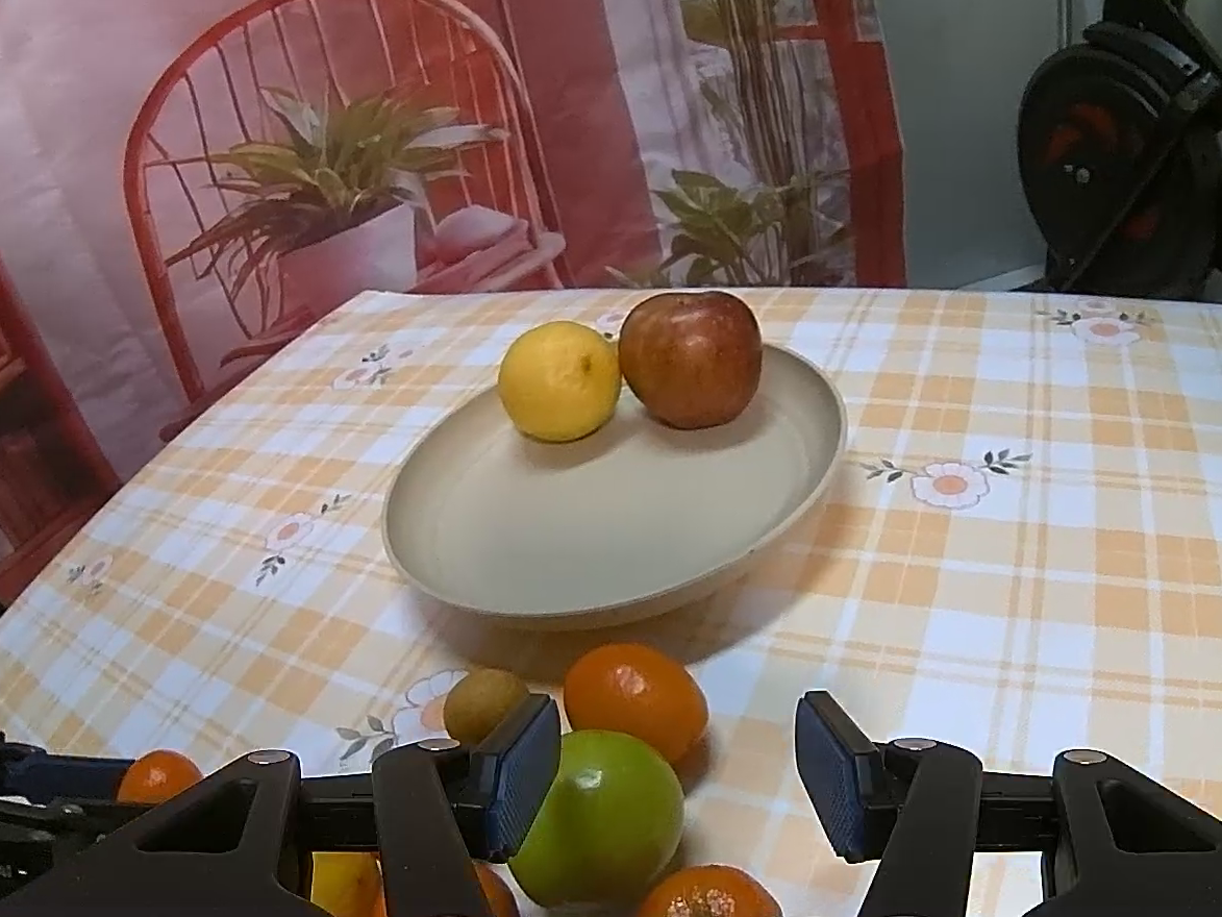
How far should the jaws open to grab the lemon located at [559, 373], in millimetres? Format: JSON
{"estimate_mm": 56}
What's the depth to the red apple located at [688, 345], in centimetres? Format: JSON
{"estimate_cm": 32.4}
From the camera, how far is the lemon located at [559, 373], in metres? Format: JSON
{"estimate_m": 0.337}
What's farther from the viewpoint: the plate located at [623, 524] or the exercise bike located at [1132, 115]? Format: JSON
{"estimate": "exercise bike"}
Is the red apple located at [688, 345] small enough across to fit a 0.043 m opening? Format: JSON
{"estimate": false}
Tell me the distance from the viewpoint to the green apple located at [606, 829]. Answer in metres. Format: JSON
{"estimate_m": 0.173}
